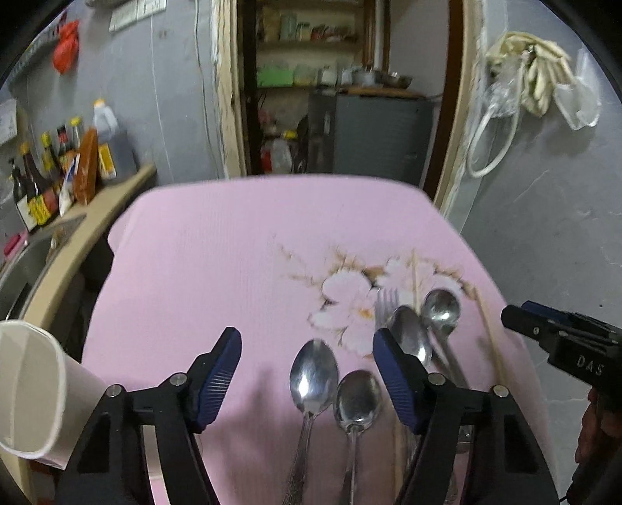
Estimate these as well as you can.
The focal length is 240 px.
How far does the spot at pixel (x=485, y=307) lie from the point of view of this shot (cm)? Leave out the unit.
21.3
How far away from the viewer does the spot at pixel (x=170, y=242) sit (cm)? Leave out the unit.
26.4
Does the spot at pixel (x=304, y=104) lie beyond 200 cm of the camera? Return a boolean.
false
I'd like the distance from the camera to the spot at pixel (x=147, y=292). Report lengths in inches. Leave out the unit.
8.7
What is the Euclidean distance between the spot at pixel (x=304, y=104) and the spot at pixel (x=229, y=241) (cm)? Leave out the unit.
176.4
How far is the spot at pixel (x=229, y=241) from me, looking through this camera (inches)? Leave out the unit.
11.0
